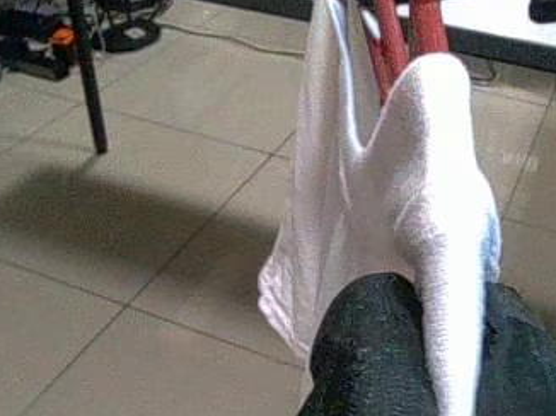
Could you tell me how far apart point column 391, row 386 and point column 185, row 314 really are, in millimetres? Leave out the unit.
1163

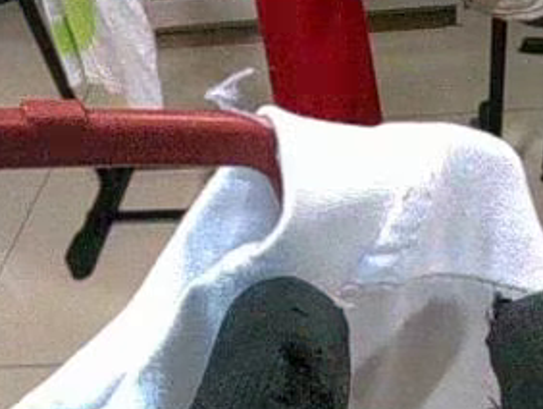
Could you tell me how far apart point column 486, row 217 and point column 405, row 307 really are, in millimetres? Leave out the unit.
20

